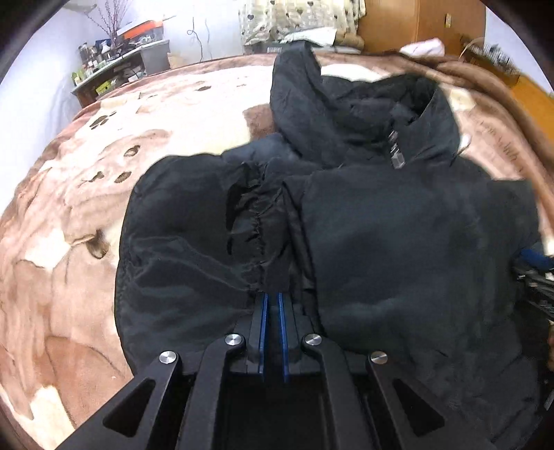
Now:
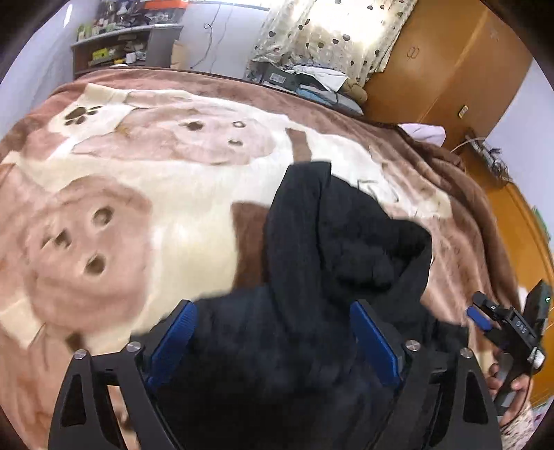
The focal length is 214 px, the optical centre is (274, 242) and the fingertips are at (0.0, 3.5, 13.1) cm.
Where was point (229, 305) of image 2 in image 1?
[238, 148]
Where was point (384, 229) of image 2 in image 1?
[388, 87]
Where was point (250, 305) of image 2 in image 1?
[259, 146]
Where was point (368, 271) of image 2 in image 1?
[385, 114]
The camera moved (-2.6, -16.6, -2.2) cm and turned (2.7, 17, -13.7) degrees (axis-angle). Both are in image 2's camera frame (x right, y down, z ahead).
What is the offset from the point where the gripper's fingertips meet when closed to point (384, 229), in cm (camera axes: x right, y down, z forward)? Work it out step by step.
Same point in image 1: (388, 87)
Lens distortion: too large to triangulate
Estimated depth ≈ 30.9 cm
Right of the camera ≈ 17.5 cm
Down from the camera ≈ -2.1 cm
From the fingertips = (right, down, depth) - fingertips = (17.5, -2.1, 30.9) - (0.0, 3.5, 13.1) = (17.5, -5.6, 17.8) cm
Would closing now pinch that exact spot? no
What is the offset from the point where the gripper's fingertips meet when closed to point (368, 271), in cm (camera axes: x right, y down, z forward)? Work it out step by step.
Same point in image 1: (385, 114)
Lens distortion: too large to triangulate
Estimated depth ≈ 27.8 cm
Right of the camera ≈ 13.1 cm
Down from the camera ≈ 4.2 cm
From the fingertips = (right, down, depth) - fingertips = (13.1, 4.2, 27.8) - (0.0, 3.5, 13.1) = (13.1, 0.7, 14.7) cm
Would closing now pinch that exact spot? no
